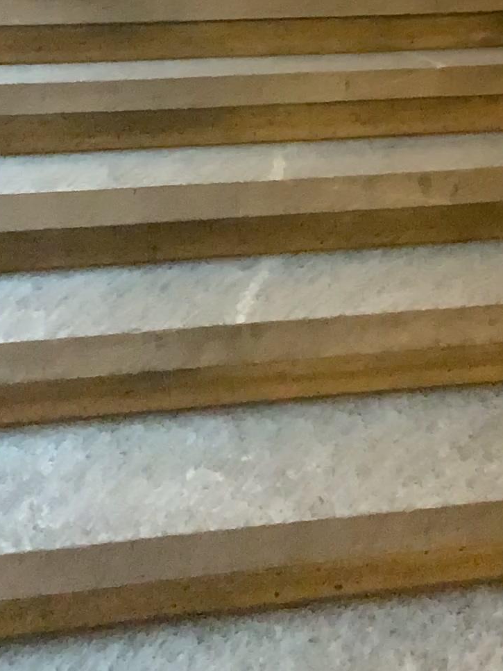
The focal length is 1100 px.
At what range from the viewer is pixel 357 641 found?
1.47 m

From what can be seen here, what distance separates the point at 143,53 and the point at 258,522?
1332 mm

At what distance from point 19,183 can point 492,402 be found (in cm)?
89

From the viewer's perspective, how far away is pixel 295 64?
7.95 feet

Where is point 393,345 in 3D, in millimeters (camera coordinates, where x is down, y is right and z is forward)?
(15, 225, 1761)

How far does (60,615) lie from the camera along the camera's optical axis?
1.50 metres

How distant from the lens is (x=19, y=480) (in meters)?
1.56

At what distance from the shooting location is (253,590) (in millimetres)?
1532

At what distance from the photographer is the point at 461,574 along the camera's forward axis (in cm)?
156

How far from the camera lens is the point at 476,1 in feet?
8.37

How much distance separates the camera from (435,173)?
206 centimetres

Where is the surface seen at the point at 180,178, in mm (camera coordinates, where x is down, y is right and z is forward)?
(-286, -130, 2005)

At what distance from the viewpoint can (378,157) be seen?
213 cm

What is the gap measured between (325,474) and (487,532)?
9.0 inches

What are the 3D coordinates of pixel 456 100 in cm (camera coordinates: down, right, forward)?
(-51, 44, 235)

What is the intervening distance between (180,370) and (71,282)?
266 millimetres
